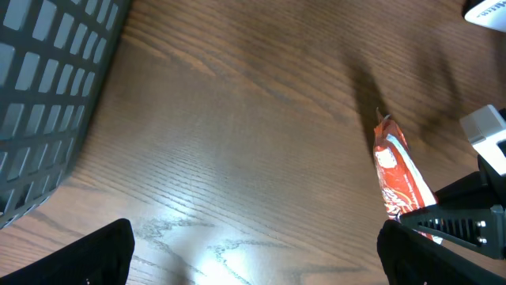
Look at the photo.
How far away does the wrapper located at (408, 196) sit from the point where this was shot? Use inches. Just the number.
9.6
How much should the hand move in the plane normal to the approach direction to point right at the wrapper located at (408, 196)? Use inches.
5.8 to the right, 3.2 down
